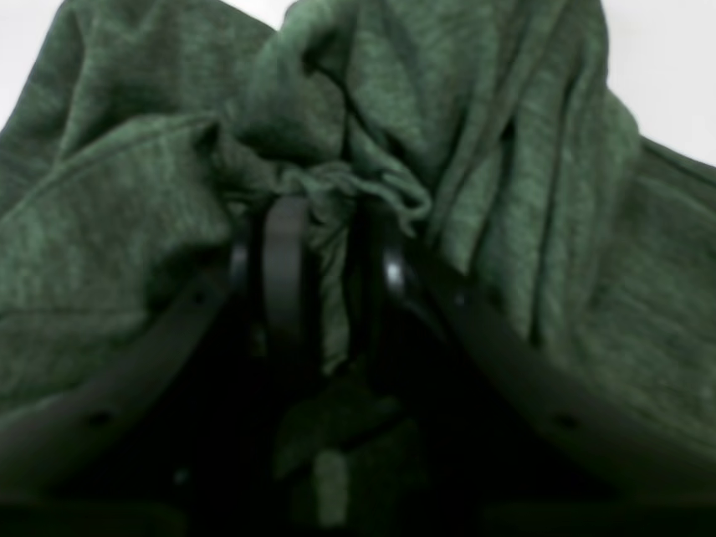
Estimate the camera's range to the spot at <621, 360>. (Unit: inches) 4.7 in
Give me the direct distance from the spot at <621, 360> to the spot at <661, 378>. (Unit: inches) 0.4 in
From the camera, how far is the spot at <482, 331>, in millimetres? 74 mm
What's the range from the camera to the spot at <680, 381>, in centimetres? 11.9 cm
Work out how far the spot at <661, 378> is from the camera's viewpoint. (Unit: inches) 4.7 in
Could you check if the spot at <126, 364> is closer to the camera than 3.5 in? yes
